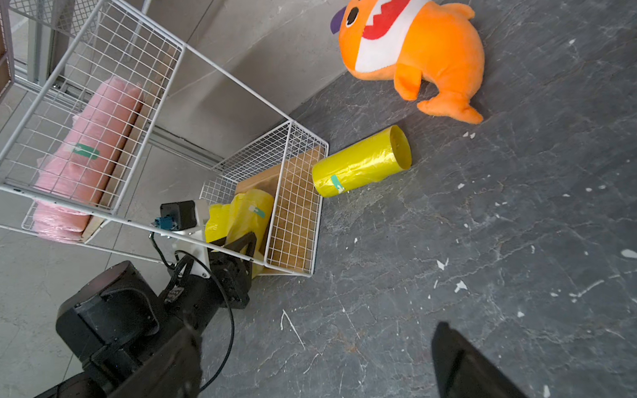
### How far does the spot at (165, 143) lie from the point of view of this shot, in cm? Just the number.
76.9

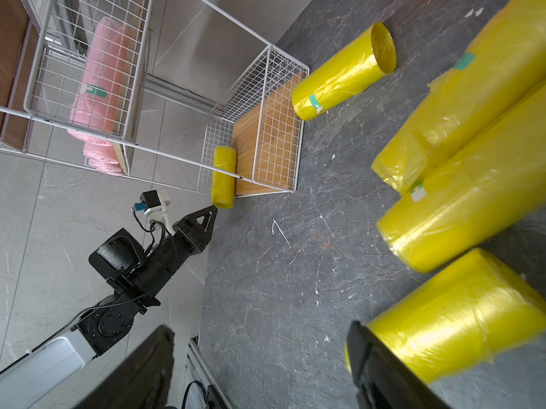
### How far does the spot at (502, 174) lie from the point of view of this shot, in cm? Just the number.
13.8

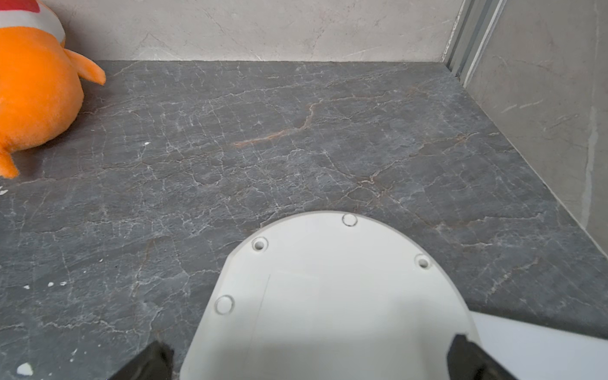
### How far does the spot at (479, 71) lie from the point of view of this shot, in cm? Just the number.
40.7

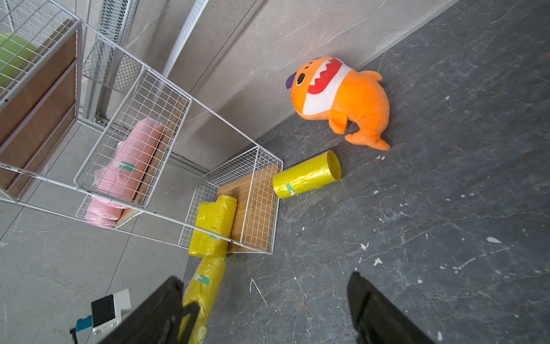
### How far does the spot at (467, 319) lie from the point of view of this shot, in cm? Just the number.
19.8

